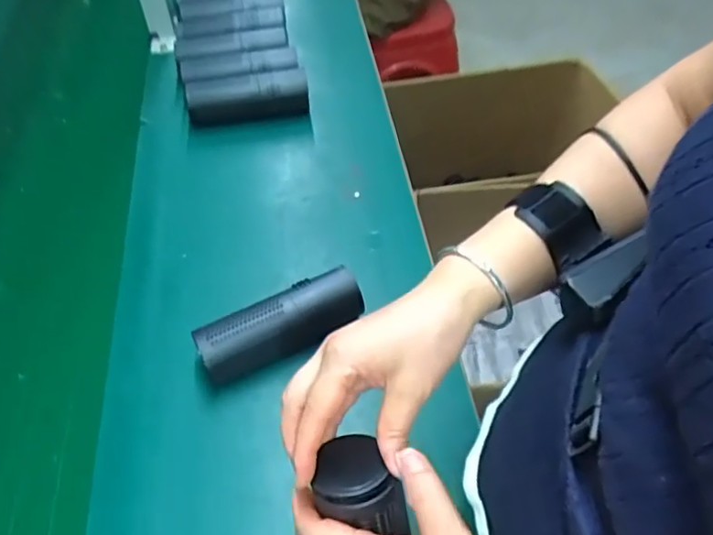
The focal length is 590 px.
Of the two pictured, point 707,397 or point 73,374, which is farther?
point 73,374

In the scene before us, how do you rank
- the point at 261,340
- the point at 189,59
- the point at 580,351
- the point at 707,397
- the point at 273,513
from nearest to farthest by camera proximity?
the point at 707,397 → the point at 580,351 → the point at 273,513 → the point at 261,340 → the point at 189,59

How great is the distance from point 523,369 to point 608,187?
17.1cm

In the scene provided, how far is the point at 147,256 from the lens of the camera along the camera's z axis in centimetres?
67.3

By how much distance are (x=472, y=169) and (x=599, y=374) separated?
1.23 m

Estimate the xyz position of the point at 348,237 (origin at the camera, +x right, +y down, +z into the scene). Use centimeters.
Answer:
(-1.0, -3.5, 69.0)

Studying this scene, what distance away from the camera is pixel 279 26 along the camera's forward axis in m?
0.87

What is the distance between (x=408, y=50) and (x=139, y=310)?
119.7 cm

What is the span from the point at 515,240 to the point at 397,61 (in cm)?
129.8

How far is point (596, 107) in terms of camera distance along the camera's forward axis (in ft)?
5.21

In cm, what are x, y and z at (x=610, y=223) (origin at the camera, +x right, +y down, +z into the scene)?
(15.3, -2.6, 36.4)

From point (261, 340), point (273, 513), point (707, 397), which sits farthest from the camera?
point (261, 340)

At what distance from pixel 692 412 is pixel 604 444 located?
8.0cm

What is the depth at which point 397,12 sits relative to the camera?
60.06 inches

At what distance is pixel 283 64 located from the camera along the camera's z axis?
2.646ft

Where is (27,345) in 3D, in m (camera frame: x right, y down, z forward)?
(-0.864, 0.206, 1.501)

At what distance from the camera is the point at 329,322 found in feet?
1.86

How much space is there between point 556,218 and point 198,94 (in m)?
0.58

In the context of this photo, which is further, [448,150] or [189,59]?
[448,150]

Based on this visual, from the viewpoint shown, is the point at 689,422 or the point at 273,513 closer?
the point at 689,422

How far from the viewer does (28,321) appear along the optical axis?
1.50 metres

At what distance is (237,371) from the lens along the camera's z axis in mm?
547

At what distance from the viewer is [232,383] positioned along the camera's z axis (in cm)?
54.9
